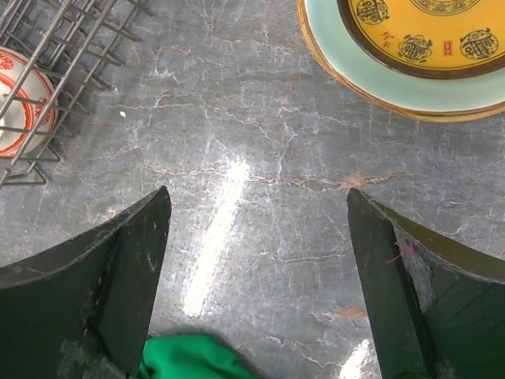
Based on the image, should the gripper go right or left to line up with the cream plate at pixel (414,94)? right
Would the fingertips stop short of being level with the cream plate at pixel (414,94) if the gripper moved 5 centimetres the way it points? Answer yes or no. yes
